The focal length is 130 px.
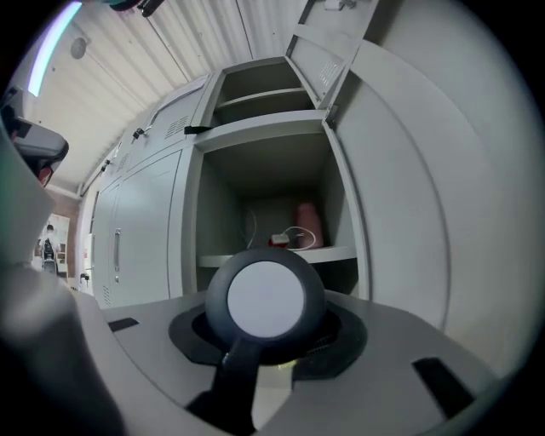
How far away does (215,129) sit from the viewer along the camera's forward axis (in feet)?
0.682

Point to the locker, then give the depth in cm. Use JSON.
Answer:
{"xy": [340, 204], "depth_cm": 29.9}

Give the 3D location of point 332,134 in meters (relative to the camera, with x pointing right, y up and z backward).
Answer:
(0.095, 0.134, -0.170)

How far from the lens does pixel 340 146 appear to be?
0.547 ft

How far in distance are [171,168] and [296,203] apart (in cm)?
48.2

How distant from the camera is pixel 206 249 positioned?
0.263 meters

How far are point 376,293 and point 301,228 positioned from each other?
255 millimetres

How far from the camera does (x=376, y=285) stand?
11.8cm

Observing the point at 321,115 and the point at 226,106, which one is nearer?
the point at 321,115

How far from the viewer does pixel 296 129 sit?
0.199m

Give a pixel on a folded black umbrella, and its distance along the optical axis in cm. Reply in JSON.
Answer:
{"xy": [197, 130], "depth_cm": 20.4}

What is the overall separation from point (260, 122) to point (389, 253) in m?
0.268

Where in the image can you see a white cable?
[285, 238]

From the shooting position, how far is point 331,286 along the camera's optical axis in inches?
15.58

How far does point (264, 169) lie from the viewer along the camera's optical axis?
1.231 ft

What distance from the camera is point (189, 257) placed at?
0.180 m

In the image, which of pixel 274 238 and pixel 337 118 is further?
pixel 274 238

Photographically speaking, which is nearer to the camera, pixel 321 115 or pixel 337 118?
pixel 337 118

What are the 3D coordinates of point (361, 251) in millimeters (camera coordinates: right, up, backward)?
(108, -38, -135)

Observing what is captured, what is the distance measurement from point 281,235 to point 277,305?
33.3 cm
